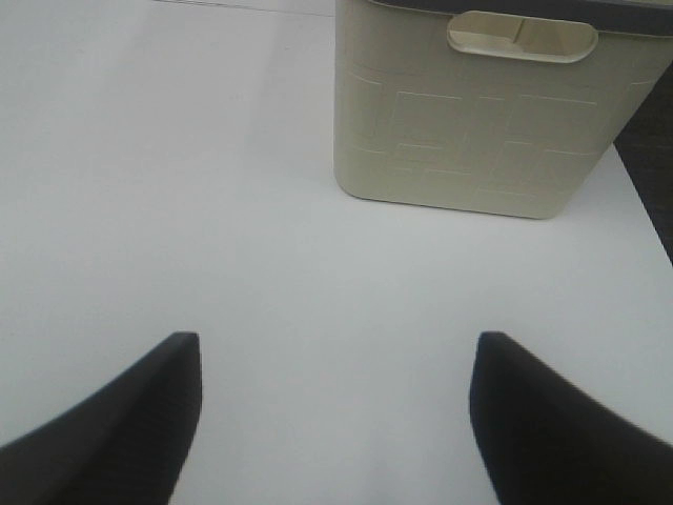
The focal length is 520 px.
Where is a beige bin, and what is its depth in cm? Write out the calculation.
Pixel: (475, 109)
Endpoints: (335, 108), (636, 108)
Size in pixels = 636 - 335 = 301 px
Actual size ~ 20.9 cm
Distance = focal length * actual size / size in pixels = 520 * 20.9 / 301 = 36.1 cm
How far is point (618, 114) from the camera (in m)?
0.362
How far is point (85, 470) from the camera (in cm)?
6.7
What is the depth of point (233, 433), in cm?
34.7
